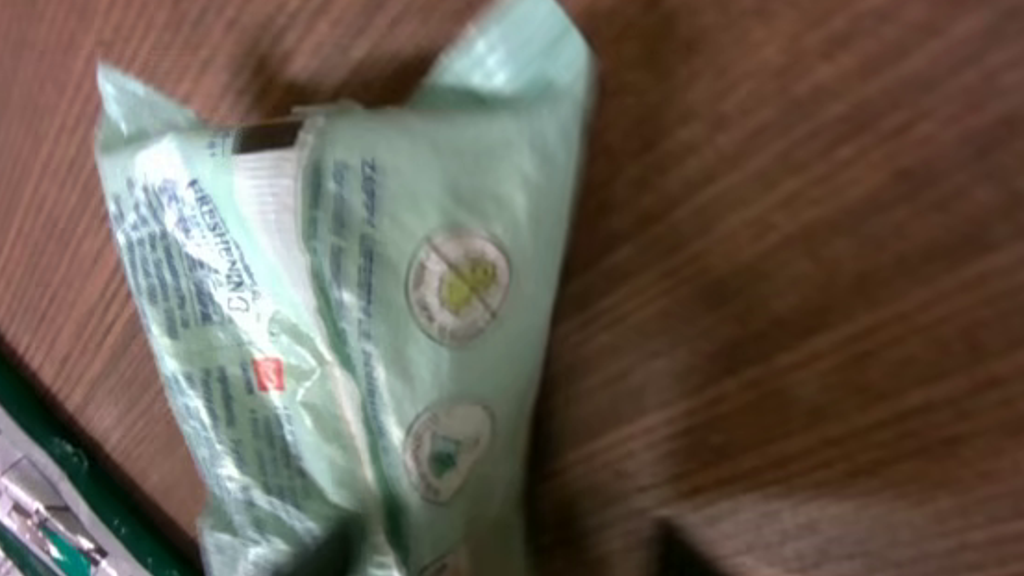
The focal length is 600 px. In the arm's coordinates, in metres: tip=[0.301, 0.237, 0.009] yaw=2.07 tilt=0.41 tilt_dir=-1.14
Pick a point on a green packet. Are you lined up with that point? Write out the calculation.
Green packet: at (343, 232)
Spot straight below the gripper: (545, 472)
Offset right in the image ≈ -0.016 m
Offset up in the image ≈ 0.051 m
Image right, in the arm's axes = (cos(yaw), sin(yaw)) = (cos(2.07), sin(2.07)) = (-0.479, 0.878)
Image up, in the arm's axes = (-sin(yaw), cos(yaw)) = (-0.878, -0.479)
Move = offset right × image right + offset up × image up = -0.016 × (-0.479, 0.878) + 0.051 × (-0.878, -0.479) = (-0.037, -0.038) m
New position = tip + move = (0.301, 0.237) + (-0.037, -0.038) = (0.264, 0.199) m
Length of the move = √((-0.037)² + (-0.038)²) = 0.053 m
Lined up (within 0.02 m)? 0.053 ≥ 0.02, so no
